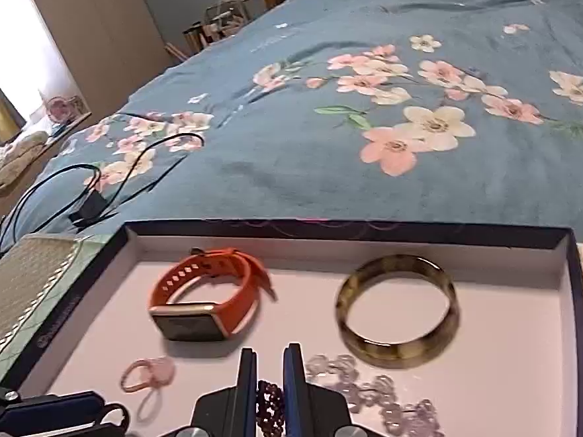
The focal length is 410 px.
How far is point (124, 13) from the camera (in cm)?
227.8
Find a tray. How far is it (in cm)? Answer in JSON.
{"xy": [512, 388], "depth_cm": 14.6}
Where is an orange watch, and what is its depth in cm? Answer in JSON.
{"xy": [188, 320], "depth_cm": 21.6}
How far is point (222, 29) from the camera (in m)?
2.187
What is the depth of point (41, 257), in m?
0.391
